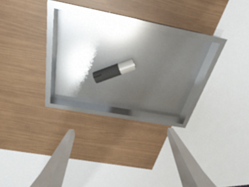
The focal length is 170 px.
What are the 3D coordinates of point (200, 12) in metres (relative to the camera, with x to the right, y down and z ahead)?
(0.082, -0.088, 0.180)

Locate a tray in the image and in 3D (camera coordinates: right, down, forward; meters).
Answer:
(109, 43), at (-0.017, -0.057, 0.189)

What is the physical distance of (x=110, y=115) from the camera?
0.220 meters

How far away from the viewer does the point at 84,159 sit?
11.17 inches

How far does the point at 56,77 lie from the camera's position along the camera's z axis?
0.206m

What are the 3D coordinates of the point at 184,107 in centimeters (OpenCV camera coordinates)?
(8.2, 1.8, 23.5)

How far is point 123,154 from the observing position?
28.3 centimetres

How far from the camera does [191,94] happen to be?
0.223 m

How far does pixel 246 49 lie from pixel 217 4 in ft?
0.228

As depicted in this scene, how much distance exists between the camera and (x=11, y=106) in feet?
0.742

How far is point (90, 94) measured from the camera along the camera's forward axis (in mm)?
220

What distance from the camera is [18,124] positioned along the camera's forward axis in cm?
24.2

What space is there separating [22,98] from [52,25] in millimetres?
114

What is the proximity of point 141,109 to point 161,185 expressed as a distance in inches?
7.01

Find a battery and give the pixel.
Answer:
(114, 71)
